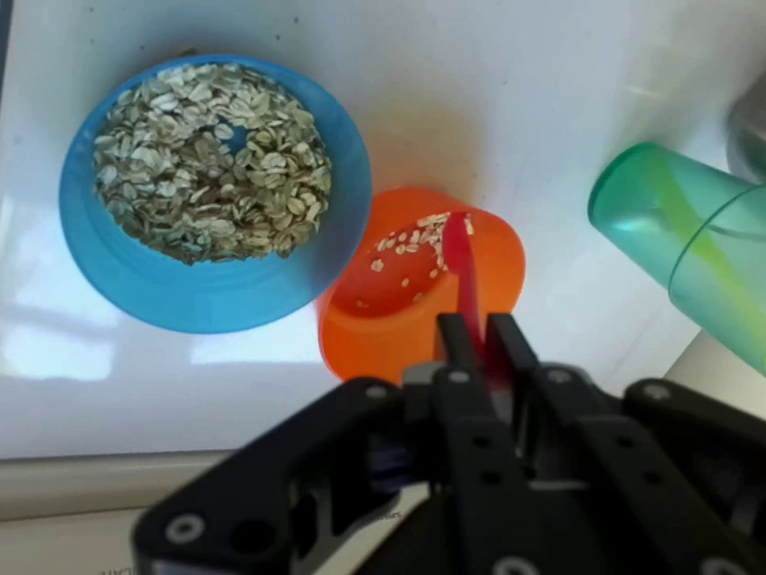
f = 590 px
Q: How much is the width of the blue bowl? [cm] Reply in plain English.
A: The true width of the blue bowl is 12.0 cm.
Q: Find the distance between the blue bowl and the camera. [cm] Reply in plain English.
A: In this image, the depth of the blue bowl is roughly 26.8 cm.
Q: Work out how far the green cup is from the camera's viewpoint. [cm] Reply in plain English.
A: The green cup appears at a camera distance of 29.0 cm.
